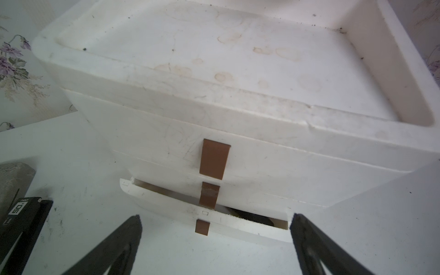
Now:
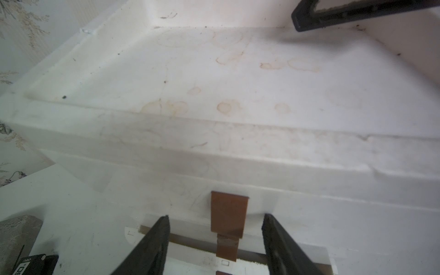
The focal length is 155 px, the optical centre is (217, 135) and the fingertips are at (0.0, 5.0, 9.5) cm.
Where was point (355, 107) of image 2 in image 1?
[315, 90]
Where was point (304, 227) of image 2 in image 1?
[268, 177]
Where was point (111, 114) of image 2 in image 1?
[133, 67]
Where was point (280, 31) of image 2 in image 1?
[275, 22]
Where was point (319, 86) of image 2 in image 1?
[292, 74]
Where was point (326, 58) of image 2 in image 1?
[306, 51]
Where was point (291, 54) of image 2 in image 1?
[280, 44]
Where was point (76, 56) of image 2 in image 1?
[94, 13]
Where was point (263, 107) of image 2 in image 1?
[249, 81]
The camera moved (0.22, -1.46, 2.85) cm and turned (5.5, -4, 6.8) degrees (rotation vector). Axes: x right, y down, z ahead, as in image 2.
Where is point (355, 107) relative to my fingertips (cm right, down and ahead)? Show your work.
In image 1: (315, 90)
Lens distortion: small
Without the rotation = (315, 90) rotated by (-5.5, 4, -6.8) degrees = (323, 92)
Parallax in x = 323 - 355 = -32 px
Pixels from centre = 323 - 217 = 106 px
Depth = (focal length * move right - pixels from centre * move ahead) / parallax = (155 * 0.22 - 106 * 2.85) / (-32) = (34.1 - 302.1) / (-32) = -268 / (-32) = 8.4 cm
Right of the camera = (x - centre x) * depth / focal length = (355 - 217) * 8.4 / 155 = 7.5 cm
Down from the camera = (y - centre y) * depth / focal length = (107 - 135) * 8.4 / 155 = -1.5 cm
From the fingertips = (right, down, depth) - fingertips = (7.5, -1.5, 8.4) - (0.0, 5.0, 9.5) = (7.5, -6.5, -1.1) cm
Is that point where the fingertips would close? no
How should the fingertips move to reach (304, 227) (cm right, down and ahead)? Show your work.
In image 1: (268, 177)
Lens distortion: small
Without the rotation = (268, 177) rotated by (-5.5, 4, -6.8) degrees = (288, 187)
Parallax in y = 187 - 227 = -40 px
Pixels from centre = 187 - 135 = 52 px
Depth = (focal length * move down - pixels from centre * move ahead) / parallax = (155 * (-1.46) - 52 * 2.85) / (-40) = (-226.3 - 148.2) / (-40) = -374.5 / (-40) = 9.4 cm
Right of the camera ~ 5.3 cm
Down from the camera ~ 5.2 cm
From the fingertips = (right, down, depth) - fingertips = (5.3, 5.2, 9.4) - (0.0, 5.0, 9.5) = (5.3, 0.2, -0.1) cm
Is that point where the fingertips would close? no
